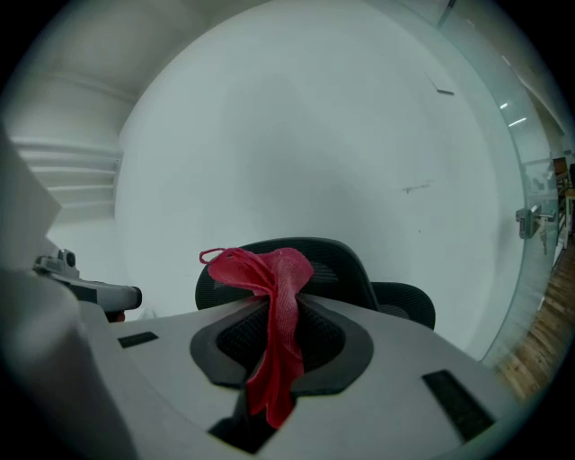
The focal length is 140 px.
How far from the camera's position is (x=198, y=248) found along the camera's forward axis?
16.76 inches

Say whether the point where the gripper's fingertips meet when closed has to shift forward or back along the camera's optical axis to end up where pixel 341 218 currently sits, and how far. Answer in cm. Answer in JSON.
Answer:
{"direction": "forward", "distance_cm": 18.3}

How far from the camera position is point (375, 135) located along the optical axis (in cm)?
24.3

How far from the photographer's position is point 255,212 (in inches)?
13.57

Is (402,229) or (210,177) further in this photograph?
(210,177)

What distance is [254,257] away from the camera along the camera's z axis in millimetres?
112

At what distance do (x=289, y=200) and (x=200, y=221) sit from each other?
310mm

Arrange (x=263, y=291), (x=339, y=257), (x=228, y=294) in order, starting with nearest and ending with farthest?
(x=263, y=291), (x=339, y=257), (x=228, y=294)

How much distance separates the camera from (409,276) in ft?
0.838

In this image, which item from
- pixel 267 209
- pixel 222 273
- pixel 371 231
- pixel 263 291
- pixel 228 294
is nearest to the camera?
pixel 263 291

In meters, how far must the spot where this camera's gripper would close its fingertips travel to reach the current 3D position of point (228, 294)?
0.169

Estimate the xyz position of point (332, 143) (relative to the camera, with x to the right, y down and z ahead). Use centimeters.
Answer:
(10.4, -19.4, 27.3)

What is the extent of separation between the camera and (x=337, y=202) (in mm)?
288

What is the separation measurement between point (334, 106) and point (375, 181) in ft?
0.694

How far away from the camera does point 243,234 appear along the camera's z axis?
0.364 meters

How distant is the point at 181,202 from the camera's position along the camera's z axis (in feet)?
1.397

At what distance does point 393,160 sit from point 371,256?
0.739 ft

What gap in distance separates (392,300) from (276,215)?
0.296m

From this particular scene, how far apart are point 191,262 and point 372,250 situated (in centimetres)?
58.8

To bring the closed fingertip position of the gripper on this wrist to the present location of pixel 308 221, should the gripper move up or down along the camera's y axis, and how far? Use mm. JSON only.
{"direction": "up", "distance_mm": 68}

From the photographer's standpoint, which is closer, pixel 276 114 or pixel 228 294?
pixel 228 294

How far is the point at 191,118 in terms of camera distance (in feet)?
1.227

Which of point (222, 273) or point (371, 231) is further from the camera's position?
point (371, 231)

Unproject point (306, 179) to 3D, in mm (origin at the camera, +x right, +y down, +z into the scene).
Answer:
(44, -112, 300)

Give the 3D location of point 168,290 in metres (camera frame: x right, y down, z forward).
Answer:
(-0.628, 0.332, 0.541)

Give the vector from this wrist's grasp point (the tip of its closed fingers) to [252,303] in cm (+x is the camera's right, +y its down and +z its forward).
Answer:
(-1.7, -0.1, -2.1)

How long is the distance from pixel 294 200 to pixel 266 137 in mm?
185
